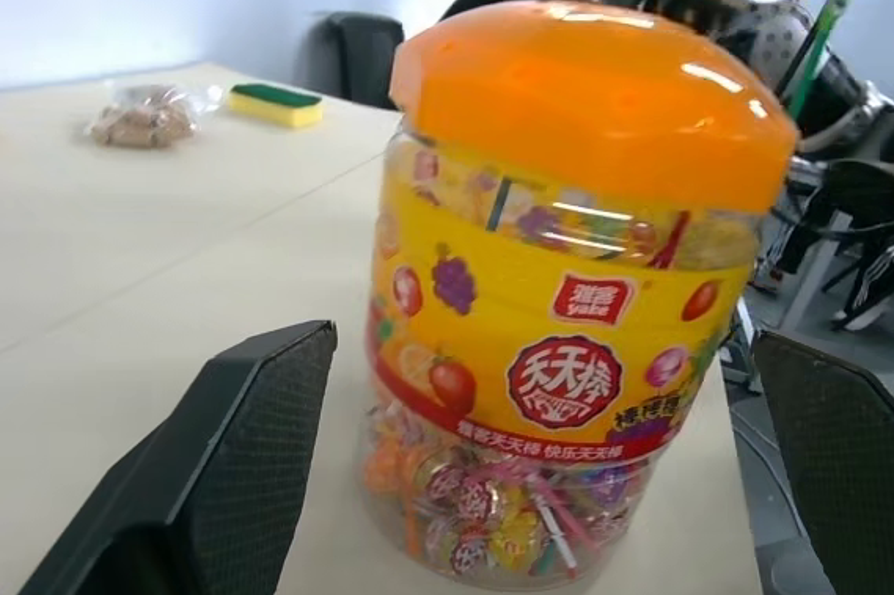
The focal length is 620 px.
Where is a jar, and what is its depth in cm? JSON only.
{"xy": [585, 171], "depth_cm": 13.7}
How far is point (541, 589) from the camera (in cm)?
22.3
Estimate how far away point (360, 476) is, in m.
0.269
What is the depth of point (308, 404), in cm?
8.9
